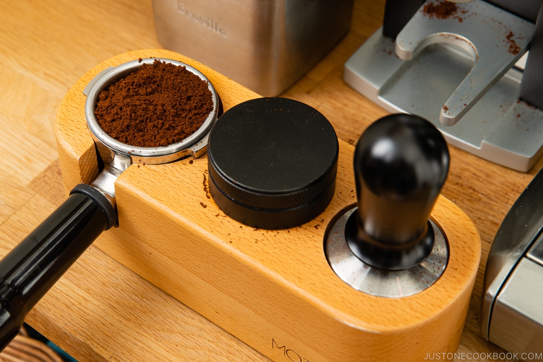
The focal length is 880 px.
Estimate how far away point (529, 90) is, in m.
0.512
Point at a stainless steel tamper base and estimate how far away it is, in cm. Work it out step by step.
Position in the image: (378, 275)
Edges: (325, 252), (440, 275)
Span in pixels = sqrt((440 - 325)**2 + (275 - 252)**2) = 117 px
Real span ~ 5.3 cm
Depth = focal length * real span / span in pixels = 880 * 5.3 / 117 = 39.9 cm
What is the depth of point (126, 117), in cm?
43.6
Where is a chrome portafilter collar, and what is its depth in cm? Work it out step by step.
Position in the image: (130, 152)
Edges: (96, 145), (219, 100)
Span in pixels = sqrt((219 - 96)**2 + (145 - 100)**2) = 131 px
Real span ~ 6.4 cm
Depth = focal length * real span / span in pixels = 880 * 6.4 / 131 = 43.0 cm
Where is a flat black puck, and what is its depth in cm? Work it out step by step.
Position in the image: (272, 162)
Edges: (208, 164), (336, 161)
Span in pixels = sqrt((336 - 208)**2 + (164 - 161)**2) = 128 px
Real span ~ 5.9 cm
Depth = focal length * real span / span in pixels = 880 * 5.9 / 128 = 40.6 cm
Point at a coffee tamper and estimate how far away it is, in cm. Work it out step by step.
Position in the image: (392, 210)
Edges: (379, 294), (409, 116)
Span in pixels = sqrt((409 - 379)**2 + (294 - 116)**2) = 181 px
Real span ~ 7.6 cm
Depth = focal length * real span / span in pixels = 880 * 7.6 / 181 = 37.0 cm
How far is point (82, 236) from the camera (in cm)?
42.0
